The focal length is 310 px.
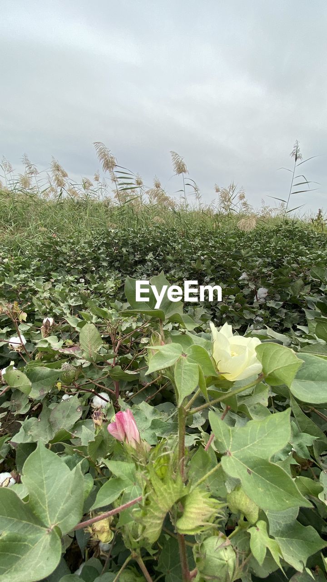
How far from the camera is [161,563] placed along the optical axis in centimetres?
39

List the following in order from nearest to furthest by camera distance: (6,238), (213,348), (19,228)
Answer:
(213,348) < (6,238) < (19,228)

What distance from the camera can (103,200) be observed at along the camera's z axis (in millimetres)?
6012

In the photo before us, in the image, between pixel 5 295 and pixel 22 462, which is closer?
pixel 22 462

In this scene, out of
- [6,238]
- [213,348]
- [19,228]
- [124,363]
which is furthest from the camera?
[19,228]

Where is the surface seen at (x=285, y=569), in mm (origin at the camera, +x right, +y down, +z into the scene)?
(167, 381, 426)

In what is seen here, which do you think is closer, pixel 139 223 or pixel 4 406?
pixel 4 406

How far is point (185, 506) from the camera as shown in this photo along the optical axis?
0.97ft

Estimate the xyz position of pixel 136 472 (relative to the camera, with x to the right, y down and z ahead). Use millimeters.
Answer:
(-27, 180, 311)

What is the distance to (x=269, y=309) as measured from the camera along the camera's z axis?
170cm

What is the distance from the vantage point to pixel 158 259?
258 cm

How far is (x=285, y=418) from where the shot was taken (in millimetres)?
333

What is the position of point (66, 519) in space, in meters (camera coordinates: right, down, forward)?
(-0.10, 0.24, 0.33)

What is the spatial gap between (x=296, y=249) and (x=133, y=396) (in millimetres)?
1853

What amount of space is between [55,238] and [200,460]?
283 centimetres

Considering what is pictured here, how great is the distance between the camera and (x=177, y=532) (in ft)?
1.01

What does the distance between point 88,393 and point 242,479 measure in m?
0.57

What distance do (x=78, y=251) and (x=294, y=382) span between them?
7.83ft

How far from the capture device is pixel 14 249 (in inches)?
138

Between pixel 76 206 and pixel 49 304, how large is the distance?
4.64 meters

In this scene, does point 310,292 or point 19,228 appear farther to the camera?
point 19,228

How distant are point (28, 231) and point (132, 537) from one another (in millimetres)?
4434

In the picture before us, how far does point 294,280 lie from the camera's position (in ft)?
5.82
